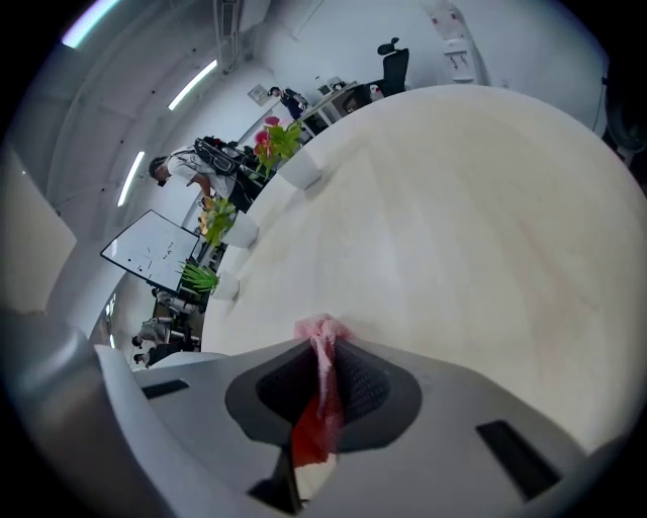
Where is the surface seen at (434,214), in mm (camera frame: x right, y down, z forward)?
(94, -41, 115)

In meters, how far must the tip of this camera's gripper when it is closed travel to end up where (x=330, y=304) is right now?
0.041

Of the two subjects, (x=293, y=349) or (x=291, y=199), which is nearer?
(x=293, y=349)

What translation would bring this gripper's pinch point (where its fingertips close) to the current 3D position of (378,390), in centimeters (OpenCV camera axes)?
(3.1, 0.5, -5.1)

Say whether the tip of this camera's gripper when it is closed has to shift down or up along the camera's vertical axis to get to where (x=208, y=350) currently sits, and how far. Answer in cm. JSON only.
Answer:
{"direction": "down", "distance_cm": 17.8}

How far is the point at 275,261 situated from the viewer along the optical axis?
0.817 feet

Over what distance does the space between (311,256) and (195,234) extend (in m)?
2.928

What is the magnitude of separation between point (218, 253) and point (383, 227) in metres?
3.123

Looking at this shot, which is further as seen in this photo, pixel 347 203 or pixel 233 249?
pixel 233 249

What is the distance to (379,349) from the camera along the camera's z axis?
0.081 m

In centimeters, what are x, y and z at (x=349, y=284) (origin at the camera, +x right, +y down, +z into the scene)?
(2.1, 2.1, 14.1)

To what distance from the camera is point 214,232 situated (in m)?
0.315

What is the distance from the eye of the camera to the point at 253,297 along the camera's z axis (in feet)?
0.807

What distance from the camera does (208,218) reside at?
293 millimetres

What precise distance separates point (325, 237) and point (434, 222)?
0.124 meters

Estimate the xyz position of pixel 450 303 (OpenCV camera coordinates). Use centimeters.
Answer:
(8.2, 2.7, 8.4)

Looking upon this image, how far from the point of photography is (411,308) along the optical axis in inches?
3.88

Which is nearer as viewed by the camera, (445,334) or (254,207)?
(445,334)

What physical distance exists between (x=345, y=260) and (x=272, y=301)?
12.1 centimetres

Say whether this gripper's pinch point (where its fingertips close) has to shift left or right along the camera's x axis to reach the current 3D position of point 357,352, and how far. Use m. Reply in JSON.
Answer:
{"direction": "right", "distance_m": 0.024}

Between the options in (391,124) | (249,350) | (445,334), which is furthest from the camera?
(391,124)

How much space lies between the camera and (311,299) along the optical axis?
161 millimetres

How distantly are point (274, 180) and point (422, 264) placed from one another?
0.627 meters

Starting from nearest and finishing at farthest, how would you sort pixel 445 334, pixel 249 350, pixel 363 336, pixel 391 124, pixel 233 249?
pixel 445 334
pixel 363 336
pixel 249 350
pixel 391 124
pixel 233 249

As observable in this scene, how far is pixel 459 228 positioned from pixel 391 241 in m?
0.058

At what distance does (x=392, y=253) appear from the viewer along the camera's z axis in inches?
4.98

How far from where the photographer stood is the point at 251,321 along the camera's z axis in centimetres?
22.0
